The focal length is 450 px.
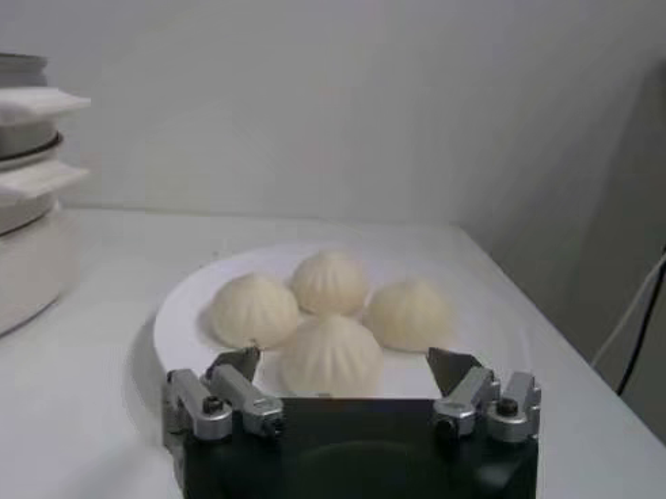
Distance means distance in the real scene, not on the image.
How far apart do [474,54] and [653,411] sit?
61.7cm

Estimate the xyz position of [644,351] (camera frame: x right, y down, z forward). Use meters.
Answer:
(0.499, 0.164, 0.714)

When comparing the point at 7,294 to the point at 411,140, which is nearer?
the point at 7,294

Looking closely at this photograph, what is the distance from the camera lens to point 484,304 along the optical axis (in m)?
0.441

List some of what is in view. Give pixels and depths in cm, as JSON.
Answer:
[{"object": "white plate", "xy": [177, 326], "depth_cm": 37.5}]

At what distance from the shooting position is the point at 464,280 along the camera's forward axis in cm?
48.8

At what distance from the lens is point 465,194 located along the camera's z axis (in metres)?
0.705

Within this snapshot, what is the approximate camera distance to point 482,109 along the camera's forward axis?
0.652m

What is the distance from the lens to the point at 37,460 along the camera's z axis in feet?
0.879

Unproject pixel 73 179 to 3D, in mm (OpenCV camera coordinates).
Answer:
(-222, -60, 373)

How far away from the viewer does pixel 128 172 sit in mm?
665

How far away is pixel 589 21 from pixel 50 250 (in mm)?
717

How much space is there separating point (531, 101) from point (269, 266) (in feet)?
1.498

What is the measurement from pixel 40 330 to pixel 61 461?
0.163 meters

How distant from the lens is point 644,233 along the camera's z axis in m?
0.748

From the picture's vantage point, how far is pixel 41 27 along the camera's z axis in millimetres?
586

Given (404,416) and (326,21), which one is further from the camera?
(326,21)

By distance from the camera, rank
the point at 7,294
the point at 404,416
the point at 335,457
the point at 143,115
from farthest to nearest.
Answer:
the point at 143,115 > the point at 7,294 > the point at 404,416 > the point at 335,457
